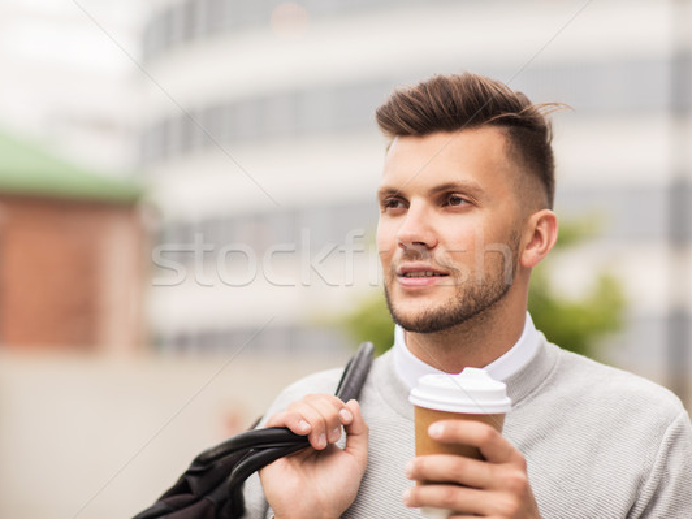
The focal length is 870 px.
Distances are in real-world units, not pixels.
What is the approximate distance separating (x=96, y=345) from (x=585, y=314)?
15.8 metres

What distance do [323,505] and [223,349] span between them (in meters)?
30.8

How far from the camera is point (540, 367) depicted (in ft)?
8.03

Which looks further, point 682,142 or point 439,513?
point 682,142

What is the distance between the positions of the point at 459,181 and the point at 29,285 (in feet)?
74.0

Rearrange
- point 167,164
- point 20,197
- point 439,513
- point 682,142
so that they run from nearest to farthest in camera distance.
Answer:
point 439,513 < point 20,197 < point 682,142 < point 167,164

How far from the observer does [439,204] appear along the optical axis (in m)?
2.33

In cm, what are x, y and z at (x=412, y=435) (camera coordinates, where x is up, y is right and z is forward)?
(-49, 18, 241)

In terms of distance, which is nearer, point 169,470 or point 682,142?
point 169,470

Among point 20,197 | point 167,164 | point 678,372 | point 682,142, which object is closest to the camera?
point 678,372

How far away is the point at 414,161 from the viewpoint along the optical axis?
2.38 m

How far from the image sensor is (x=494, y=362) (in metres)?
2.41

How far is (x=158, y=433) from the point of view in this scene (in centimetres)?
1246

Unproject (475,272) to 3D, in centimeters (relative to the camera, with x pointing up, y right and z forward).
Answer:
(-3, 34, 229)

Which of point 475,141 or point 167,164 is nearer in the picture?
point 475,141

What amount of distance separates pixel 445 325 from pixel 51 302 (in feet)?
74.2

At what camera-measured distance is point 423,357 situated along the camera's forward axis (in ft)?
8.11

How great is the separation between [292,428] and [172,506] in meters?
0.46

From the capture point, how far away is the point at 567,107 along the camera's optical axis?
2.60m

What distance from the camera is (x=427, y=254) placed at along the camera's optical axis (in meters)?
2.28

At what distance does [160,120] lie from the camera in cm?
3628

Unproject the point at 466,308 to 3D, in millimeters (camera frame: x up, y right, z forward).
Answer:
(-130, 317, 2304)

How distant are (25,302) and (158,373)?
11.0m
